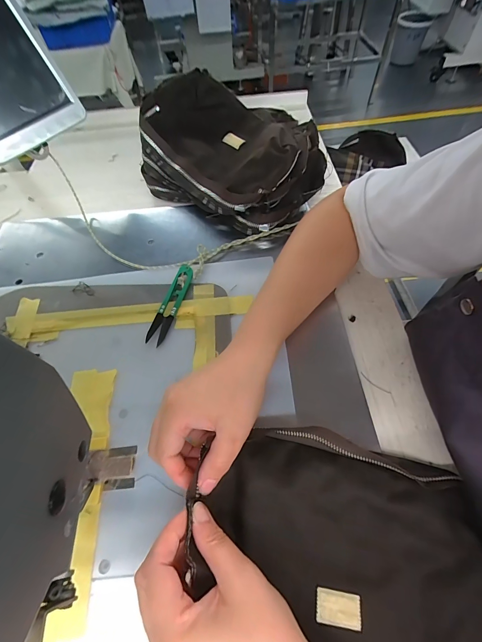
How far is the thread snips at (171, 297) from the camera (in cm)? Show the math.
Opposite edges: (184, 264), (146, 343)
True size ≈ 10.2 cm
Apparent size = √((184 − 146)² + (343 − 264)²) = 88 px
Focal length ≈ 300 px
Distance from the camera = focal length × true size / apparent size = 300 × 10.2 / 88 = 34.8 cm
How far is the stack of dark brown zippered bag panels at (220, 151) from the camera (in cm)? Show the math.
Opposite edges: (140, 103), (322, 187)
True size ≈ 29.9 cm
Apparent size = √((322 − 140)² + (187 − 103)²) = 200 px
Distance from the camera = focal length × true size / apparent size = 300 × 29.9 / 200 = 44.9 cm
